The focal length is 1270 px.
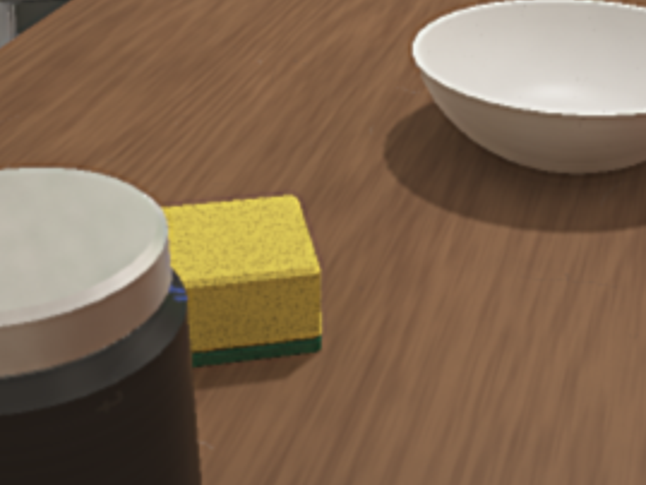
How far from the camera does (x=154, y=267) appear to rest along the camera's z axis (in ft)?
0.871

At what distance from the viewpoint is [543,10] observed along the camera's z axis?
2.254ft

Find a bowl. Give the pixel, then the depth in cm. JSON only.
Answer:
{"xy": [575, 75], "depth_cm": 68.3}

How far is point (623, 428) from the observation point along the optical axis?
43.9cm

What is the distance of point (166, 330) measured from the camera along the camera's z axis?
0.273m

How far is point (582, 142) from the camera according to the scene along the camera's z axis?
1.850 ft

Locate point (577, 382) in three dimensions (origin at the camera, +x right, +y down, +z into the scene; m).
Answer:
(0.093, 0.051, 0.463)

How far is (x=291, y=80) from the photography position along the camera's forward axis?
72.4 cm

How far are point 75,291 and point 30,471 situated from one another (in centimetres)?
3.8

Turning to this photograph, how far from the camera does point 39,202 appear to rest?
0.285m

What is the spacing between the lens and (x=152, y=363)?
0.267 m

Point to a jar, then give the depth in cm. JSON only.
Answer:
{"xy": [34, 459], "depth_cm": 25.8}

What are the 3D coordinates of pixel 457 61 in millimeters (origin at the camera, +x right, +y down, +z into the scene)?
(71, -96, 666)
